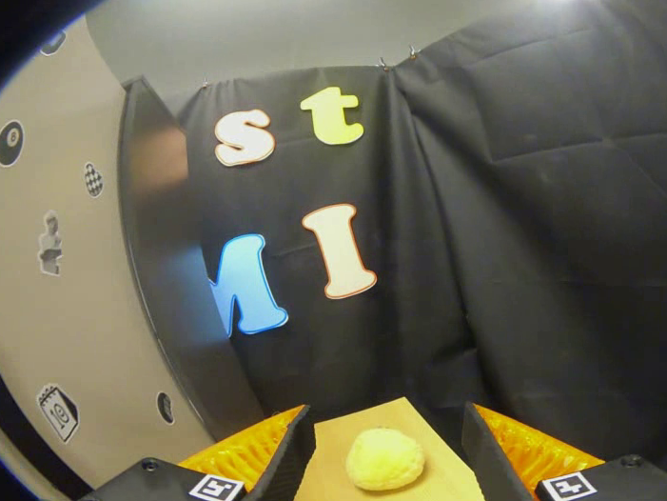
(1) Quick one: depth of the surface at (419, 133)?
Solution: The surface at (419, 133) sits about 88.5cm away.
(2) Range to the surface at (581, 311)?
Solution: The camera is 46.5cm from the surface at (581, 311).
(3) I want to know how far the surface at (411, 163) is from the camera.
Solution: I'd estimate 90.5cm.
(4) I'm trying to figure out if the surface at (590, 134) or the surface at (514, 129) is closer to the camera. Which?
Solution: The closer one is the surface at (590, 134).
